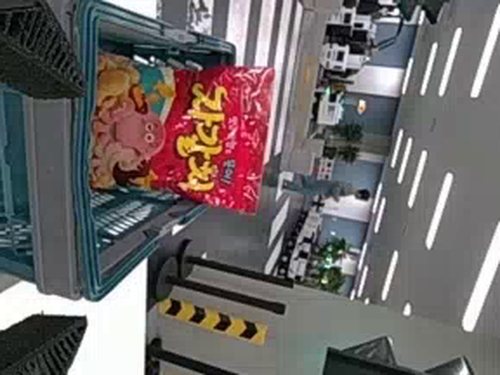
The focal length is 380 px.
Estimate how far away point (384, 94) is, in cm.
1321.3
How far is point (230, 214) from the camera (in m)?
4.114
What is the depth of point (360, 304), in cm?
305.2
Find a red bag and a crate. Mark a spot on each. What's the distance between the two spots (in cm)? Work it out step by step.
Red bag: at (224, 138), depth ≈ 44.0 cm
Crate: at (54, 200), depth ≈ 24.3 cm
Offset in the image plane ≈ 13.3 cm
Depth offset = 44.0 - 24.3 = 19.7 cm
Total distance = √(offset in the image plane² + depth offset²) = √(13.3² + 19.7²) = 23.8 cm
